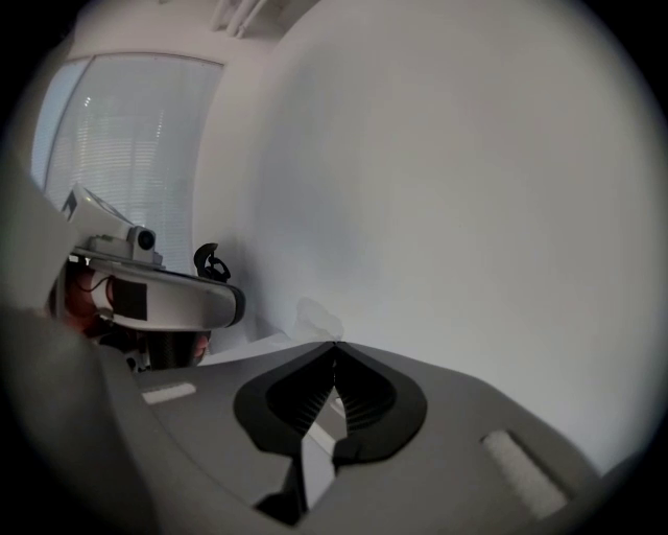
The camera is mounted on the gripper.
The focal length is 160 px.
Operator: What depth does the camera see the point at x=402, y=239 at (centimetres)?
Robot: approx. 22.8 cm
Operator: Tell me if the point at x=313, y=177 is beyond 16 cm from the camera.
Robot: yes
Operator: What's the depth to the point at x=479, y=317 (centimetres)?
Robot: approx. 15.8 cm
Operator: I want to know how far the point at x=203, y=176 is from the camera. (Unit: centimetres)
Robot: approx. 74.1 cm
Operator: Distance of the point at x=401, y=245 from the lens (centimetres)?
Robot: approx. 23.1 cm
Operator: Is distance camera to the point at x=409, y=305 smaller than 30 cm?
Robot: yes
